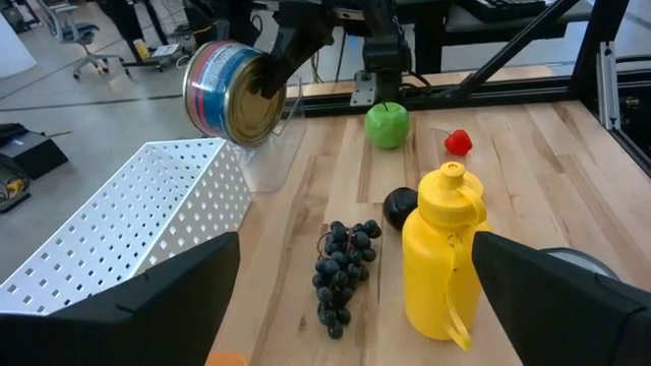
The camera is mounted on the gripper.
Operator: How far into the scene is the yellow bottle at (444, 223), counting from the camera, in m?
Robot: 0.241
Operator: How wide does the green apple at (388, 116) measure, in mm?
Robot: 76
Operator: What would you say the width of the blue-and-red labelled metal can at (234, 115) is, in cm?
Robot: 8.4
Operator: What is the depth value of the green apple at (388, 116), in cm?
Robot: 56.4
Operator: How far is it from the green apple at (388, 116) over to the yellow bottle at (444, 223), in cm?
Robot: 35.5
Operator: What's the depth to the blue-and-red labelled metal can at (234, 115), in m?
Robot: 0.254
